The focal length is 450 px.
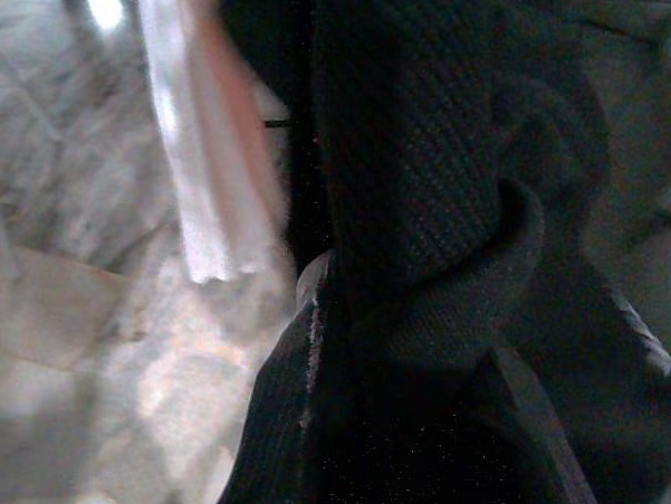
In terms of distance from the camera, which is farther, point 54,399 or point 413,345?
point 54,399

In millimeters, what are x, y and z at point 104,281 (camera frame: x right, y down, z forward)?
(-446, 56, 873)

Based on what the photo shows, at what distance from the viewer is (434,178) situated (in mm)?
54

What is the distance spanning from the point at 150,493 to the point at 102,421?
14.5cm

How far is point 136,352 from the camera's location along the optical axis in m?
0.80

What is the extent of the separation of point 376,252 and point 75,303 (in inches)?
36.76

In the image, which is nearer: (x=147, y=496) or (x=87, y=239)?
(x=147, y=496)

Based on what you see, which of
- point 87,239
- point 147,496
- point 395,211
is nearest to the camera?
point 395,211

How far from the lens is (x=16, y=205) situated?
954mm

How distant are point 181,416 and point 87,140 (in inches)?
28.38

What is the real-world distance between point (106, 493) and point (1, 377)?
0.946 ft

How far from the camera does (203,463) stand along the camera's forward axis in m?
0.71

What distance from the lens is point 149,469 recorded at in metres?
0.70

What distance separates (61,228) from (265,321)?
1.551ft

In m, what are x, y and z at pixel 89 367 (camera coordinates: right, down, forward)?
(-0.428, 0.201, 0.788)

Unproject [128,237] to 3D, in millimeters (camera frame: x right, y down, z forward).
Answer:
(-425, -30, 932)

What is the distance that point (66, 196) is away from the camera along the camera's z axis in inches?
38.49

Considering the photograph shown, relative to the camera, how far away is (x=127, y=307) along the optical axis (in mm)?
847

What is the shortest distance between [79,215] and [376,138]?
41.47 inches

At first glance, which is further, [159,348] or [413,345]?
[159,348]

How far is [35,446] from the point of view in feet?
2.38

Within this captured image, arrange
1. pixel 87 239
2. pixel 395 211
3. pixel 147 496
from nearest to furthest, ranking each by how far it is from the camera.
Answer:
pixel 395 211 → pixel 147 496 → pixel 87 239

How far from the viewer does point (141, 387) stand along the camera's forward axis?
77.1 cm
